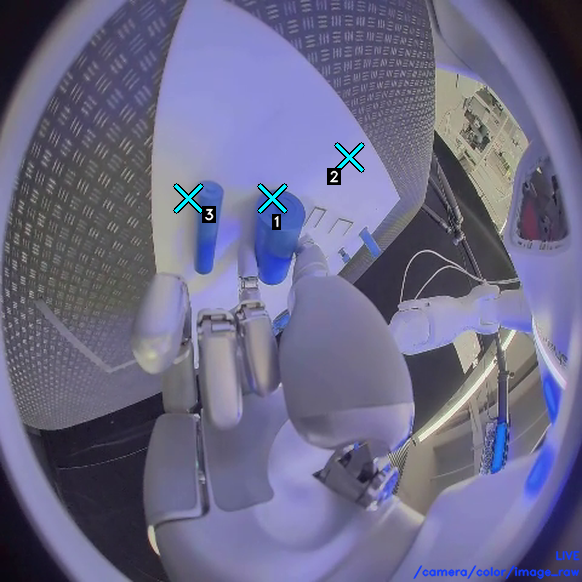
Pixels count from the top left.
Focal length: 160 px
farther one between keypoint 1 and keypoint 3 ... Keypoint 1
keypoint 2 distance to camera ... 4.7 inches
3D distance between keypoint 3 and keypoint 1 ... 2.0 inches
